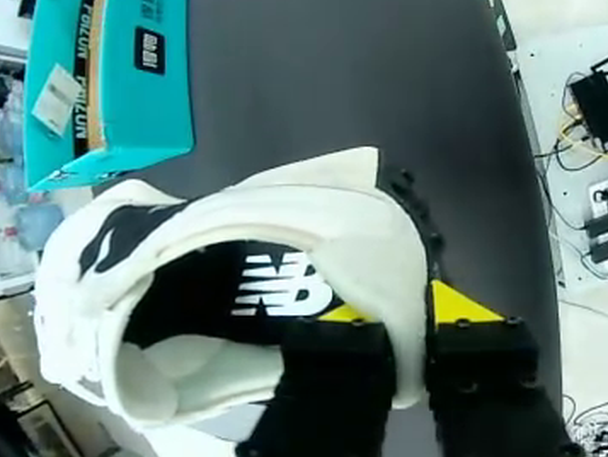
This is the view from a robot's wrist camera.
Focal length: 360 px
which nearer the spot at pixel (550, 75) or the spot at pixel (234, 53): spot at pixel (234, 53)
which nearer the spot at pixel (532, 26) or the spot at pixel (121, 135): spot at pixel (121, 135)
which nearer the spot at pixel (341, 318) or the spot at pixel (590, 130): spot at pixel (341, 318)
